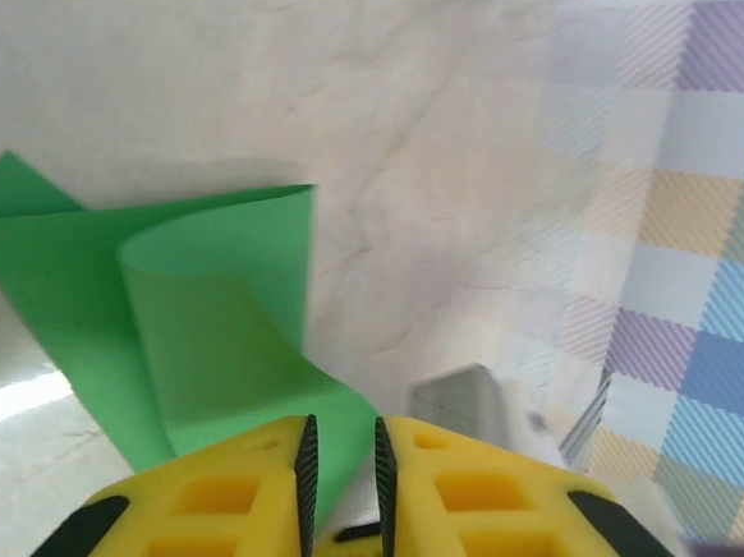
offset from gripper axis to the paper at [196, 303]: left: 3.6 centimeters, up: 0.9 centimeters
side shift to align with the blurred grey block at [458, 401]: right: 3.0 centimeters
the paper at [196, 303] camera range: 12.0 centimeters
forward reach from fingertips to the blurred grey block at [458, 401]: 3.5 centimeters
